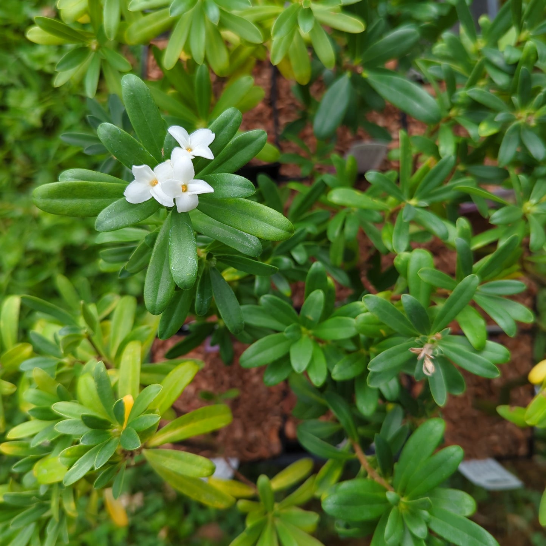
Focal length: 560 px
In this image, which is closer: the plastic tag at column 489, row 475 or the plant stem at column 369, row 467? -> The closer one is the plant stem.
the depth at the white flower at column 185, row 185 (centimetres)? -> It's roughly 18.1 cm from the lens.
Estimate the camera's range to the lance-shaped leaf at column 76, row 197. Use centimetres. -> I'd say 18.6 cm.
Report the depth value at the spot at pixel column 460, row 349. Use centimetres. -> It's 22.8 cm away.
